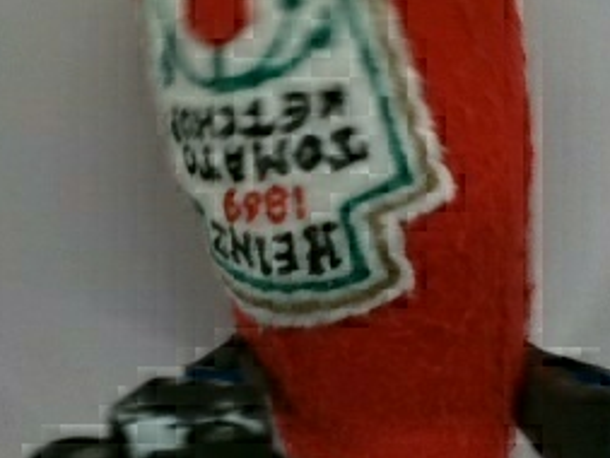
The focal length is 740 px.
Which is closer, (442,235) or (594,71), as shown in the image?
(442,235)

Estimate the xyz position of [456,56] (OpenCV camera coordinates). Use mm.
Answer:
(25, -28, 124)

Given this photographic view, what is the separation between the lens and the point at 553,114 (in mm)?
186

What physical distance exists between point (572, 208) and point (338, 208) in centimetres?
8.5

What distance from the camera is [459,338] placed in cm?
14.2

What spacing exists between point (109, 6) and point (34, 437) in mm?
104

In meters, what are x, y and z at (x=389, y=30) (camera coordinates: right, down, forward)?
(0.013, -0.032, 0.119)

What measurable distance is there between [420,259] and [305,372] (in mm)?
30

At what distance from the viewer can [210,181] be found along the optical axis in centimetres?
13.0

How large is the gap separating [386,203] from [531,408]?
0.053m

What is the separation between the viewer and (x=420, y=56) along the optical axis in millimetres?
122

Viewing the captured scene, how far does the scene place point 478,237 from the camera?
0.135 metres

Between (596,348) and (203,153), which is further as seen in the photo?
(596,348)

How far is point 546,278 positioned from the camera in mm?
192

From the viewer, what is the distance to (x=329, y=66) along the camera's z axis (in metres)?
0.120

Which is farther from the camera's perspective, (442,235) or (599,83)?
(599,83)

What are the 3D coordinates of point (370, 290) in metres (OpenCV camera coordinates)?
(0.012, 0.011, 0.136)

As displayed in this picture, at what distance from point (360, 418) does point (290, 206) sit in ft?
0.147

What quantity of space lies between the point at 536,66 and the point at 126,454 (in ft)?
0.435

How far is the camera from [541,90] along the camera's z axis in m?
0.185

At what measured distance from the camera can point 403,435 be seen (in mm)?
146
